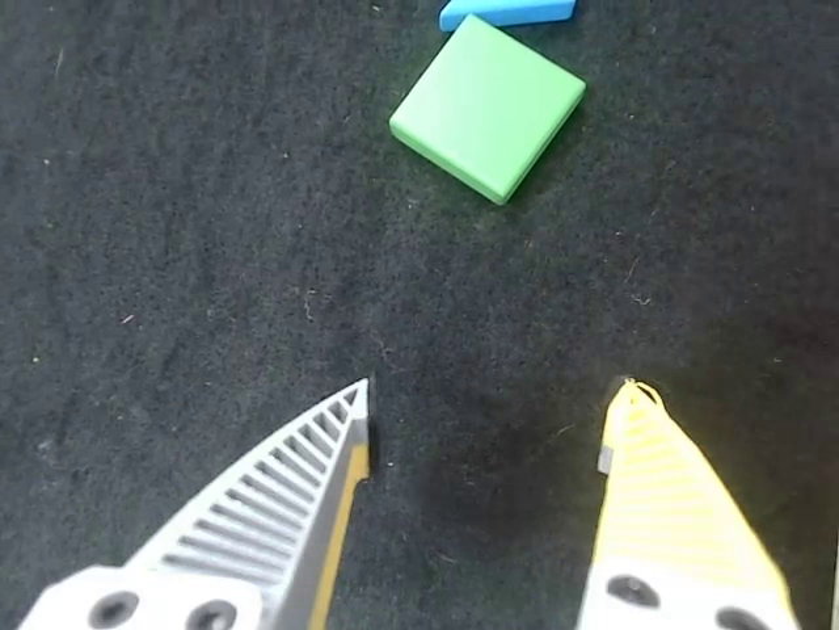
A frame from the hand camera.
Hey, how wide's the green square seen at (488, 106)?
Options: 5.9cm | 3.6cm
Answer: 3.6cm
depth of the green square seen at (488, 106)
Options: 14.8cm | 7.4cm
Answer: 14.8cm
